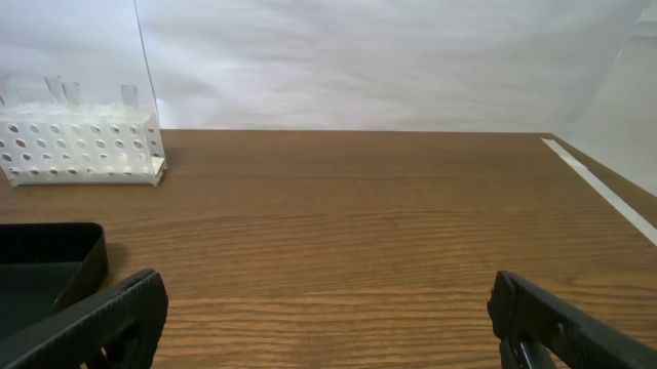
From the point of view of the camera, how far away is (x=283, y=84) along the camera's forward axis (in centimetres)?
58.6

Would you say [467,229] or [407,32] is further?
[407,32]

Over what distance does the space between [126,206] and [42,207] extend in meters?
0.10

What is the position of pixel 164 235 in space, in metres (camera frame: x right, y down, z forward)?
(-0.180, 0.053, 0.371)

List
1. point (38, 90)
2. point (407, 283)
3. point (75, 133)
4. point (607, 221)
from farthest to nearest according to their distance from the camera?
point (38, 90) > point (607, 221) > point (75, 133) > point (407, 283)

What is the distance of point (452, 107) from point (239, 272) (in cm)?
51.0

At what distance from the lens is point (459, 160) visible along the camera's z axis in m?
0.57

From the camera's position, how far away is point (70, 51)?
1.703 ft

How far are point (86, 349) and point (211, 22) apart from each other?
0.55 meters

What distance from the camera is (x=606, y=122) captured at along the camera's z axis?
2.057ft

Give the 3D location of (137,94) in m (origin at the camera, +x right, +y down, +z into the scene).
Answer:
(-0.267, -0.131, 0.470)

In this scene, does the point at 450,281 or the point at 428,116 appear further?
the point at 428,116

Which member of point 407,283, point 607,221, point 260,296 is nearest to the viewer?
point 260,296

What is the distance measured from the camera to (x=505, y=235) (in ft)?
1.33

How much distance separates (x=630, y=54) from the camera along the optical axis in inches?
23.37

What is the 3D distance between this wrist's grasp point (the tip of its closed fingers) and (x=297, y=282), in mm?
236

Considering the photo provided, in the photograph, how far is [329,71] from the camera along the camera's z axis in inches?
22.94

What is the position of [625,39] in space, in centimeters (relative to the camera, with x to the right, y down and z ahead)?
(53.9, -26.8, 60.2)

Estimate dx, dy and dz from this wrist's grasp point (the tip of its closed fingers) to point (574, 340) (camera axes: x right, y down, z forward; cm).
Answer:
(4.9, 0.0, -3.3)

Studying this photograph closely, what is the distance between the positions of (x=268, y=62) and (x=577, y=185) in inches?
21.03

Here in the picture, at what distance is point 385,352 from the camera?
269mm

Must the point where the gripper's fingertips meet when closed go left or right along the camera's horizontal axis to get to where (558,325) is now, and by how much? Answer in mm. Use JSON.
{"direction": "right", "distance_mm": 49}

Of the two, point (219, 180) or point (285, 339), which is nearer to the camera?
point (285, 339)

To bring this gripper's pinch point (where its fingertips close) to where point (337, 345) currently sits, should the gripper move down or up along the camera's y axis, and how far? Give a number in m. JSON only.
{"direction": "down", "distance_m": 0.098}

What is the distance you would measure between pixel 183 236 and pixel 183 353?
14.3 centimetres

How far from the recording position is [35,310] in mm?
284

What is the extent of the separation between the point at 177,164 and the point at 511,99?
616 mm
